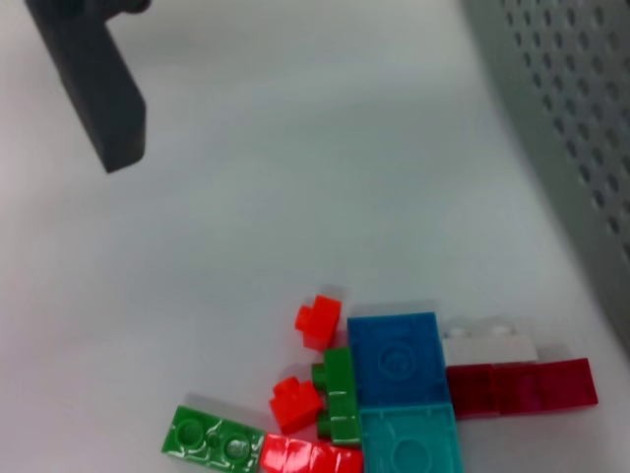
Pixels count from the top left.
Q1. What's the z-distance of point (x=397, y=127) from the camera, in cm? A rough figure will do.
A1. 26

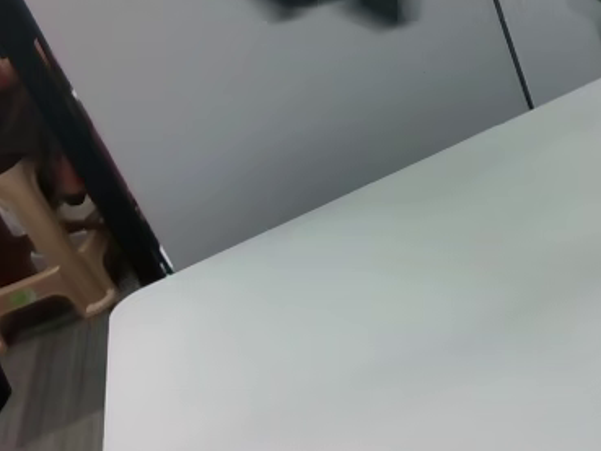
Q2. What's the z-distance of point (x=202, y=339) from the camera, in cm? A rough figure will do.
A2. 74

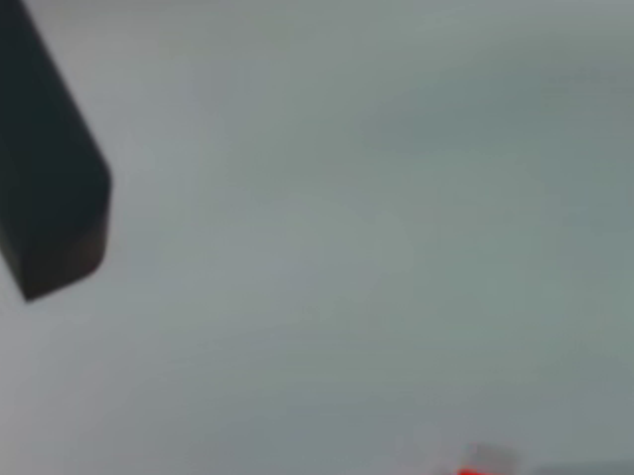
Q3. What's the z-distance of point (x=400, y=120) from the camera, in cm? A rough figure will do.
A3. 26

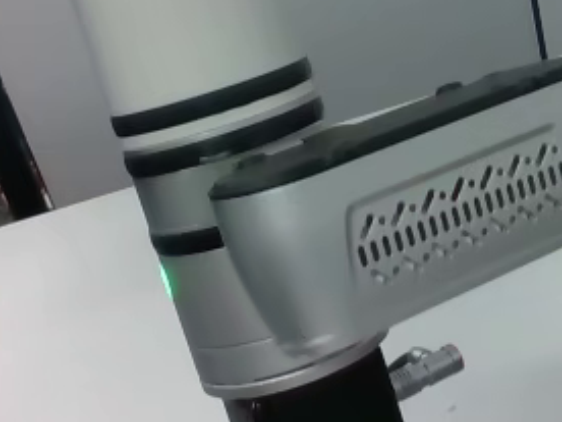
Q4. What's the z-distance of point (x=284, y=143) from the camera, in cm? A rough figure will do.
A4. 34

